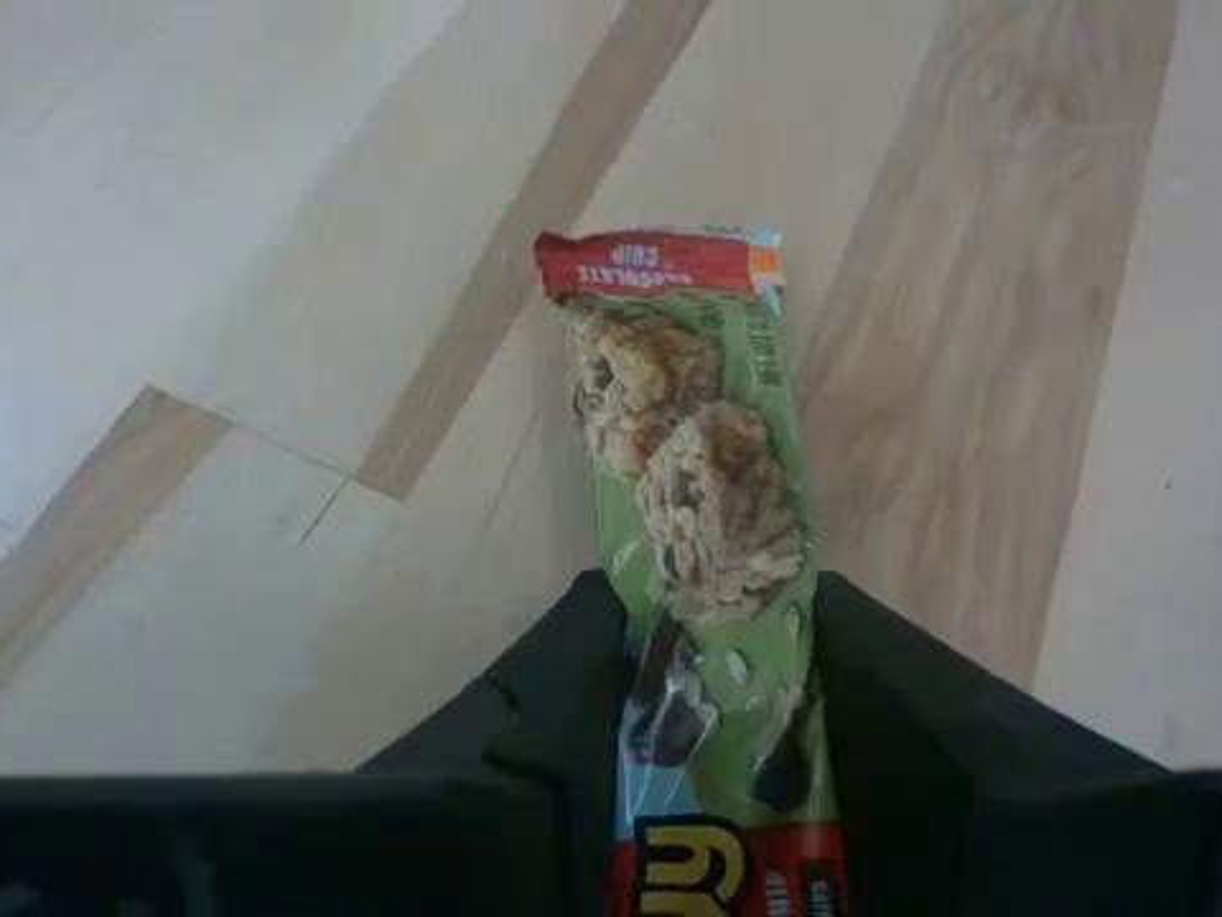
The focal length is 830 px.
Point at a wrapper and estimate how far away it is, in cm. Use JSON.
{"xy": [665, 296], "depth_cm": 11.0}
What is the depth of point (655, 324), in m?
0.11
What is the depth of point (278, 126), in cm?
14.0
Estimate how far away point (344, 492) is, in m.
0.11
